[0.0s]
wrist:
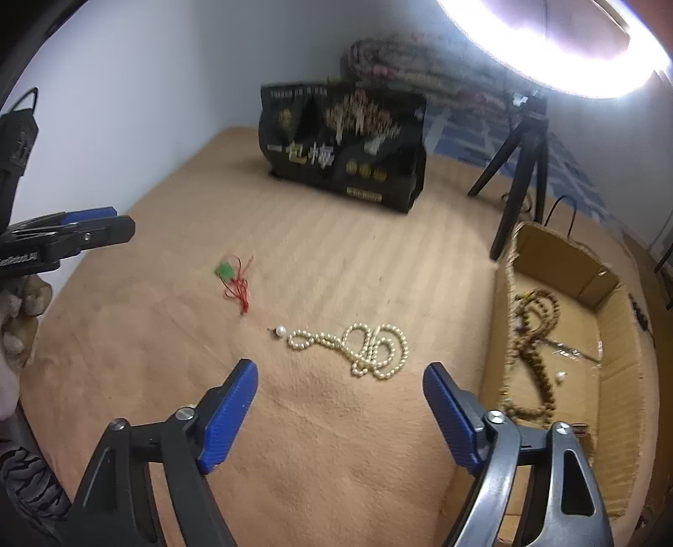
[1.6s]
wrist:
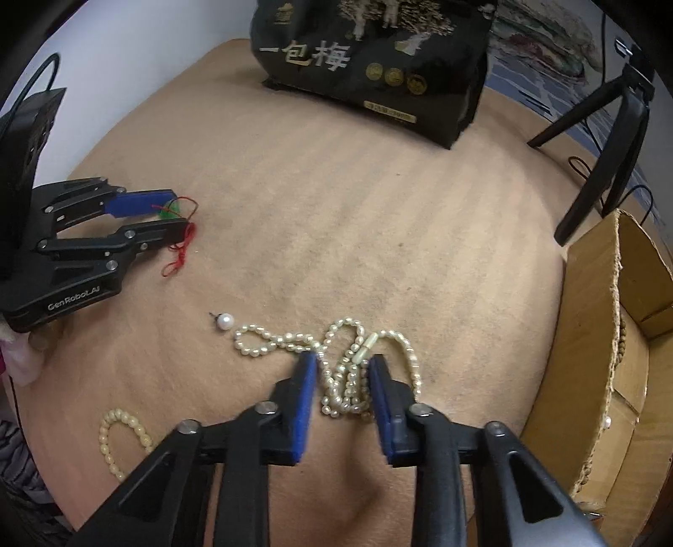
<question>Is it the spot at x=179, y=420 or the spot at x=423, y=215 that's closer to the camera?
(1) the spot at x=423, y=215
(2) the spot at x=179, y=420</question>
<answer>2</answer>
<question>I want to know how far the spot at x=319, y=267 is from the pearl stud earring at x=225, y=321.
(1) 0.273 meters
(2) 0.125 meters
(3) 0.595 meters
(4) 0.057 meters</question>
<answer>4</answer>
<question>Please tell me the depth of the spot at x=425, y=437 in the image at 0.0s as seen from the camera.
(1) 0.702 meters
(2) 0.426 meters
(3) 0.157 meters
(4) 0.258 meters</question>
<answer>3</answer>
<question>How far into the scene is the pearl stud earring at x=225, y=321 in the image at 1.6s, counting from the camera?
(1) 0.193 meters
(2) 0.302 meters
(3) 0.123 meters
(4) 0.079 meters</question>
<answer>3</answer>
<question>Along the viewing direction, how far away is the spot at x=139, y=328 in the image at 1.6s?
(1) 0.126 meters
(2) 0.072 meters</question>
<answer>1</answer>
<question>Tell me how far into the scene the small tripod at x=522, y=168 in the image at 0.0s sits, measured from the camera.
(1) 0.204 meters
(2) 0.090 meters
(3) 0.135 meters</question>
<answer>1</answer>
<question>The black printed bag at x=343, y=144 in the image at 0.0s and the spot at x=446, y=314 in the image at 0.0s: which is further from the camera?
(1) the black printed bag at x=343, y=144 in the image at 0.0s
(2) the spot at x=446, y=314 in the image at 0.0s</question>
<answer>1</answer>
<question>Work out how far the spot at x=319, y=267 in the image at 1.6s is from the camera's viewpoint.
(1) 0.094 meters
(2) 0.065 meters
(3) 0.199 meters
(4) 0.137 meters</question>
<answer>4</answer>
